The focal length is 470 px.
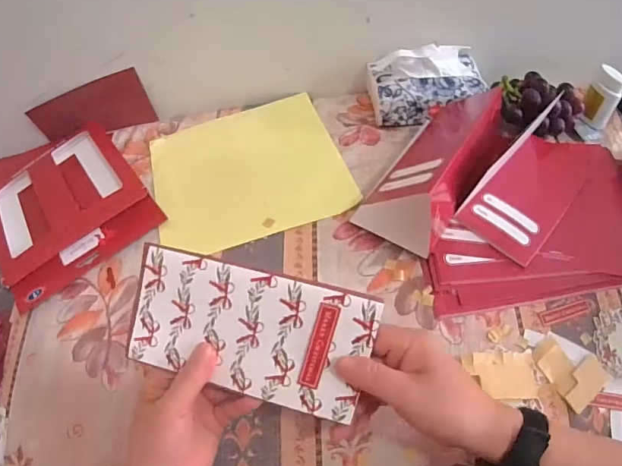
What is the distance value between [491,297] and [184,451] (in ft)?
0.961

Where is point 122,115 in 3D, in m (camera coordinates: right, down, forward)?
(-0.243, -0.162, 0.572)

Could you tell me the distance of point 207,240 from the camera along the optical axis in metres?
0.468

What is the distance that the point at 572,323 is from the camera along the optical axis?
382 millimetres

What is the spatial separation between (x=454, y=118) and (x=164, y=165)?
34.9 cm

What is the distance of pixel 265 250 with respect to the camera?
45.7 centimetres

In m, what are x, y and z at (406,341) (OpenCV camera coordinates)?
(0.064, 0.071, 0.301)

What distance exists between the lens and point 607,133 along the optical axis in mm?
533

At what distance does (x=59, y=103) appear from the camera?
554 mm

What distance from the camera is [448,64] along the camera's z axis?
1.728 feet

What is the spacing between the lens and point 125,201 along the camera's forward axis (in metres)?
0.497

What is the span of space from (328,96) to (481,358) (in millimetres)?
394

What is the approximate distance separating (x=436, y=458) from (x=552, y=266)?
21.4 cm

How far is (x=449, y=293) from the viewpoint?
0.409 meters

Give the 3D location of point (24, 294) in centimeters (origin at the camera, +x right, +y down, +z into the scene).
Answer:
(-30.7, 5.9, 43.2)

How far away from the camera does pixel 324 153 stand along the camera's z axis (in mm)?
532
